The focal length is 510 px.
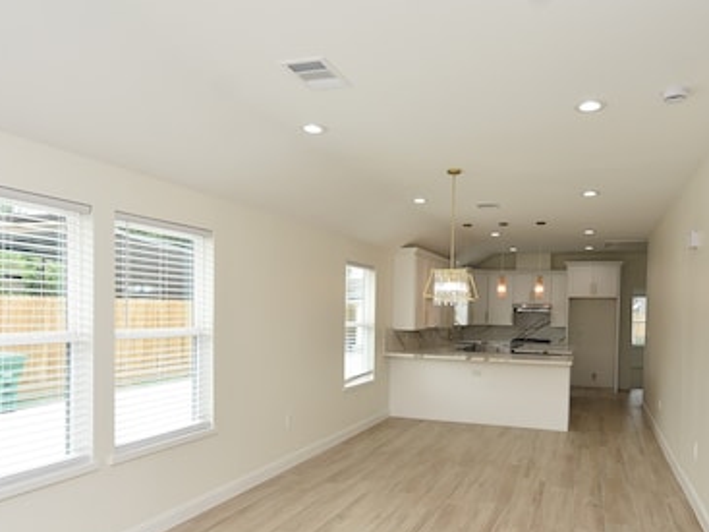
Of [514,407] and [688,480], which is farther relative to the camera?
[514,407]

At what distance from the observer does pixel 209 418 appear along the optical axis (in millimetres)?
4045

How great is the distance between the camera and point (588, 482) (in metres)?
4.23

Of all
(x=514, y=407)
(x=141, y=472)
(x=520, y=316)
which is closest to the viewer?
(x=141, y=472)

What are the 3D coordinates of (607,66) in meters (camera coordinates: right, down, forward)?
(1.22, -0.94, 2.42)

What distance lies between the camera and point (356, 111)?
3.20m

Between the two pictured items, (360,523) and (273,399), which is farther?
(273,399)

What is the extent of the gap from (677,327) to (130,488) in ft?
16.1

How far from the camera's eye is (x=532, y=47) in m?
2.30

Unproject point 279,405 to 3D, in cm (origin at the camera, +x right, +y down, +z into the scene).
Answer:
(-68, 132, 484)

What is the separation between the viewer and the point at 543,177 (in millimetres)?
4407

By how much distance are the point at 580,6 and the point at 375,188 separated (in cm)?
316

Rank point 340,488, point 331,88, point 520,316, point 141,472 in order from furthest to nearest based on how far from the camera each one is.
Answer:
point 520,316 > point 340,488 > point 141,472 > point 331,88

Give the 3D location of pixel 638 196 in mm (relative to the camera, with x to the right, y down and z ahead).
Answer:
(2862, -691, 4928)

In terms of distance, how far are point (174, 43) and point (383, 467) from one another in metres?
3.93

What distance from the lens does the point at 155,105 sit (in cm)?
300

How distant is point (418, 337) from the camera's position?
7965mm

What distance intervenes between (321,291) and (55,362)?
2.82 meters

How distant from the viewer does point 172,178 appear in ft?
12.3

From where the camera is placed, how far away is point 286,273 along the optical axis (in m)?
5.00

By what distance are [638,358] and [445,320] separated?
4.35 meters

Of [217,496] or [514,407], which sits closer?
[217,496]

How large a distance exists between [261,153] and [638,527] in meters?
3.76
